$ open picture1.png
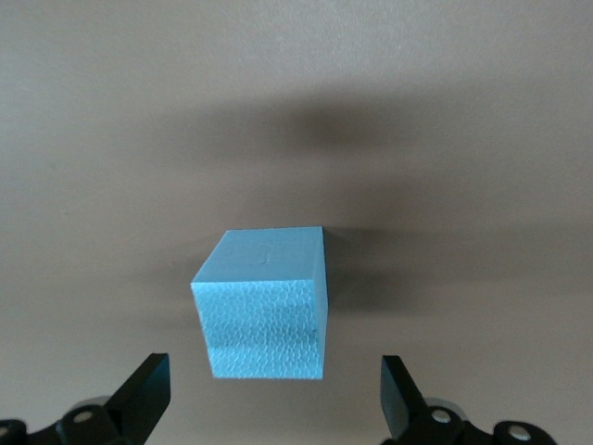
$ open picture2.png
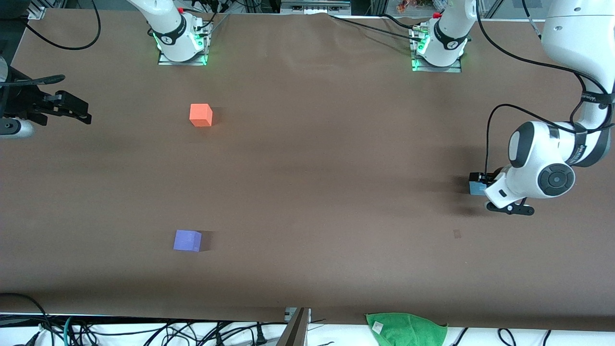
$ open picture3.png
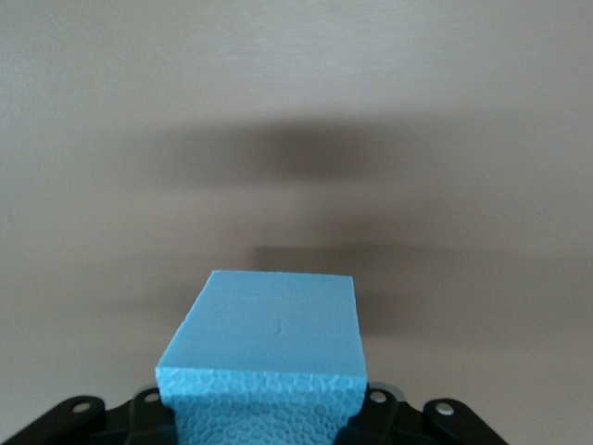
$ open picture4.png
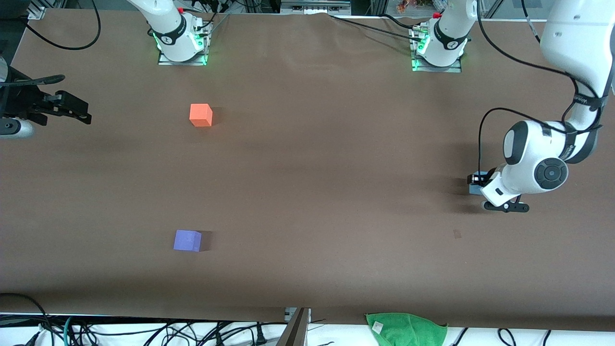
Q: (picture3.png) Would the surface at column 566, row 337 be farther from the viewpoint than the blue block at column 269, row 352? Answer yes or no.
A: Yes
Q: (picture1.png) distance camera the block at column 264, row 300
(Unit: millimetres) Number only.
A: 170
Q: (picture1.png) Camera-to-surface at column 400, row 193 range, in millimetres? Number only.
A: 208
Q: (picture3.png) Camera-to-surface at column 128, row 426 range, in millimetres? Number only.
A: 106
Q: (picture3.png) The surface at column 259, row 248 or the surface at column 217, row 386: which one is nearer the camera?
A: surface at column 217, row 386
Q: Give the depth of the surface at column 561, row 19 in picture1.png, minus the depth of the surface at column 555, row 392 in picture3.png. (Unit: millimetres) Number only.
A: -66
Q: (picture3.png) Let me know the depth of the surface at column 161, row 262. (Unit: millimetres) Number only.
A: 213
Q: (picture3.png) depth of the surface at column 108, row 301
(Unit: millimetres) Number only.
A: 228
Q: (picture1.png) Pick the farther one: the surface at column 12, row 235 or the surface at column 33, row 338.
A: surface at column 33, row 338
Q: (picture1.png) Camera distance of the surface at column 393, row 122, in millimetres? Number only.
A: 191
